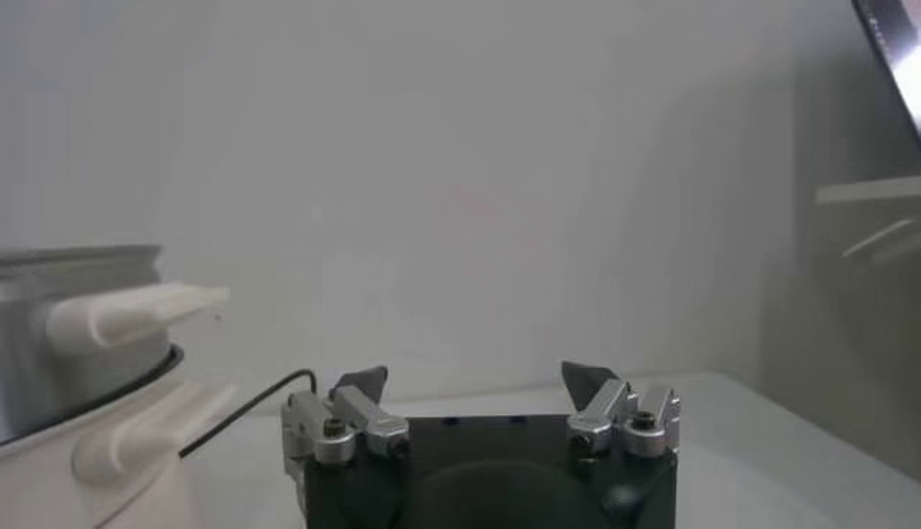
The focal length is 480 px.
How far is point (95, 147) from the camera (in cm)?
55.6
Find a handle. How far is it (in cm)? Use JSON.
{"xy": [94, 322], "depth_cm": 20.5}
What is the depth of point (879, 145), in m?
0.575
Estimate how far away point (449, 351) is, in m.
0.589
